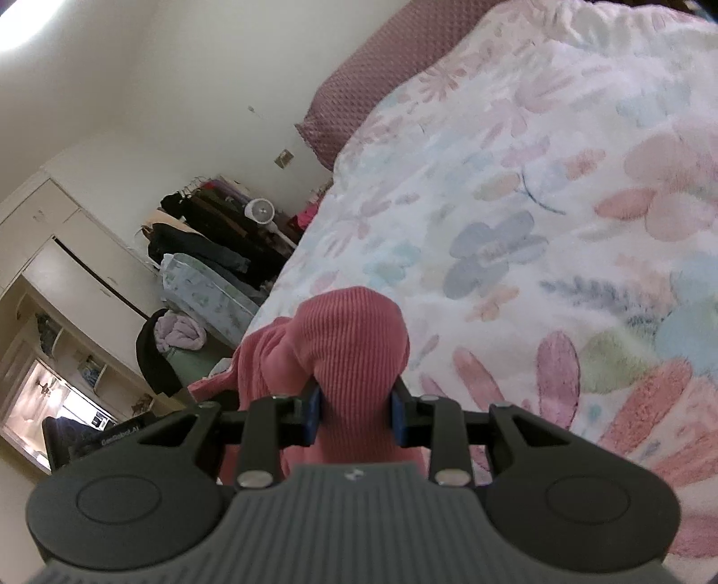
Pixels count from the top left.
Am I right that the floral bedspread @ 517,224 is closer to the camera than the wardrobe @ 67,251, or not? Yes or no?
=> yes
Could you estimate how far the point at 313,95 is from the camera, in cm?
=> 209 centimeters
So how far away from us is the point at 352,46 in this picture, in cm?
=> 177 centimeters
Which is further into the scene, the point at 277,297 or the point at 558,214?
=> the point at 277,297
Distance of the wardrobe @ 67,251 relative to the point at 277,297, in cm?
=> 215 centimeters
